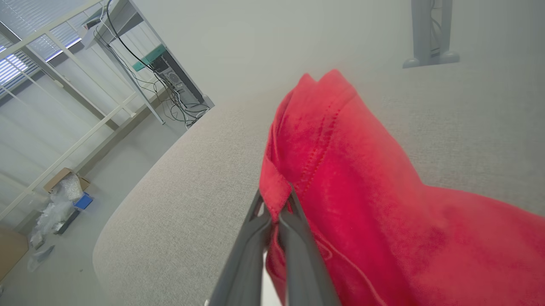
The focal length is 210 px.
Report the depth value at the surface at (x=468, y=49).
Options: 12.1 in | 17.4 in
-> 17.4 in
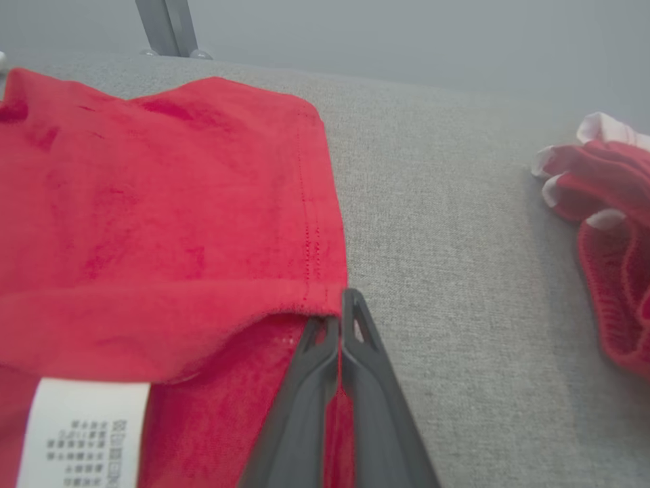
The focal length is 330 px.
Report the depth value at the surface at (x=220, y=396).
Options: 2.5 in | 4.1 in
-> 4.1 in
